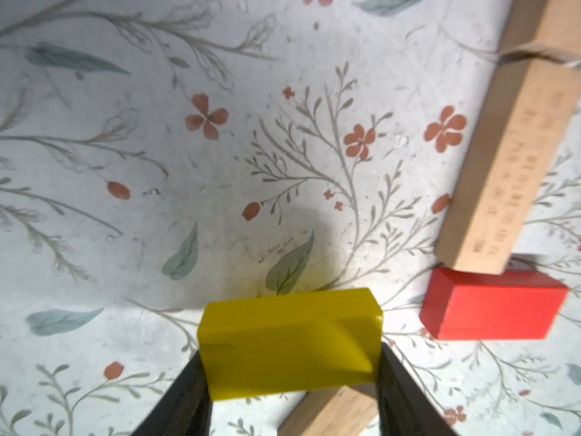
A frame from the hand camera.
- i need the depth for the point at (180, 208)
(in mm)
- 95mm
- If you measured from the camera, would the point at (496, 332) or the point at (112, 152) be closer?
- the point at (112, 152)
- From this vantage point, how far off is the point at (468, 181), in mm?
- 99mm
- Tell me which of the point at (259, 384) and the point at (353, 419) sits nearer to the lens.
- the point at (259, 384)
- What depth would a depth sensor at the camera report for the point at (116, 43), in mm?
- 77mm
